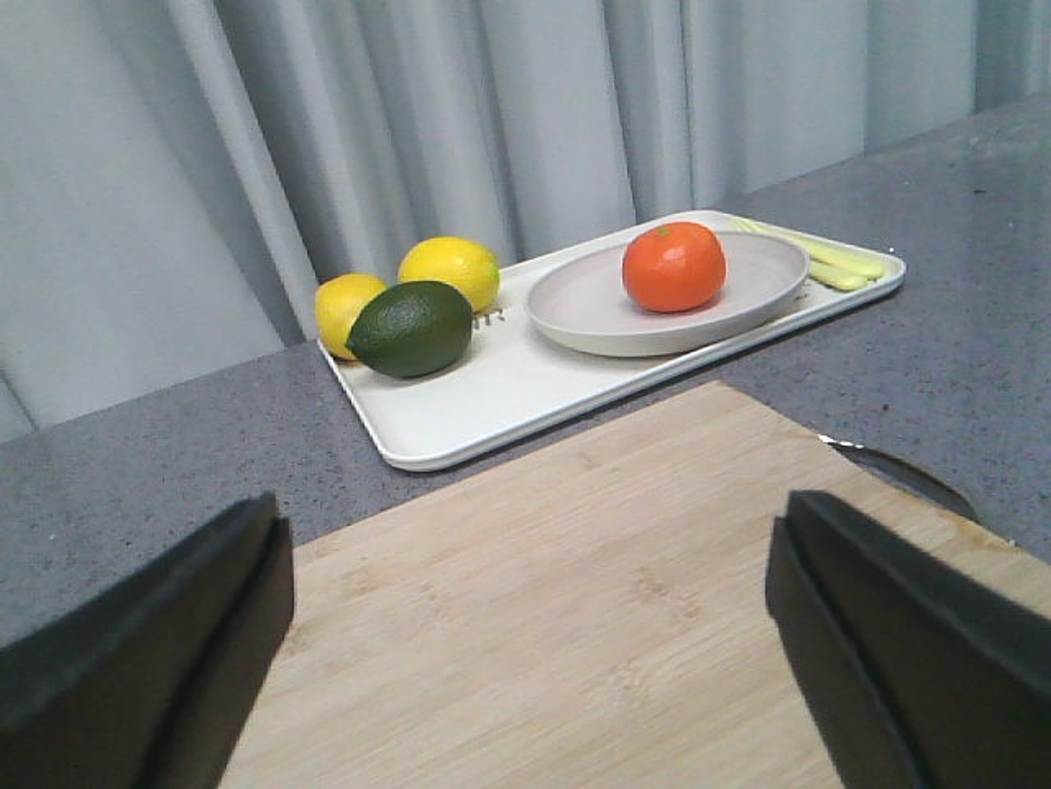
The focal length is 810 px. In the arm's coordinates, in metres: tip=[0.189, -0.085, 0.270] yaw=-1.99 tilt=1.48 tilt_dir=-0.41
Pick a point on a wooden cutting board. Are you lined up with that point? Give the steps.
Wooden cutting board: at (552, 623)
Where the gripper would land if it went straight down: below the image
Gap right in the image ≈ -0.010 m
Gap up in the image ≈ 0.145 m
Image right, in the arm's axes = (cos(yaw), sin(yaw)) = (cos(-1.99), sin(-1.99)) = (-0.407, -0.913)
Image up, in the arm's axes = (-sin(yaw), cos(yaw)) = (0.913, -0.407)
Move = gap right * image right + gap up * image up = -0.010 * (-0.407, -0.913) + 0.145 * (0.913, -0.407) = (0.136, -0.050) m
Target = tip + move = (0.189, -0.085) + (0.136, -0.050) = (0.325, -0.135) m
Distance to move = sqrt(0.136^2 + (-0.050)^2) = 0.145 m
Lined up (within 0.02 m)? 0.145 >= 0.02, so no
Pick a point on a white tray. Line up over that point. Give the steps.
White tray: at (516, 385)
Where the gripper would land if it went straight down: below the image
Gap right in the image ≈ -0.026 m
Gap up in the image ≈ 0.380 m
Image right, in the arm's axes = (cos(yaw), sin(yaw)) = (cos(-1.99), sin(-1.99)) = (-0.407, -0.913)
Image up, in the arm's axes = (-sin(yaw), cos(yaw)) = (0.913, -0.407)
Move = gap right * image right + gap up * image up = -0.026 * (-0.407, -0.913) + 0.380 * (0.913, -0.407) = (0.358, -0.131) m
Target = tip + move = (0.189, -0.085) + (0.358, -0.131) = (0.547, -0.216) m
Distance to move = sqrt(0.358^2 + (-0.131)^2) = 0.381 m
Lined up before the move (within 0.02 m)? 0.381 >= 0.02, so no
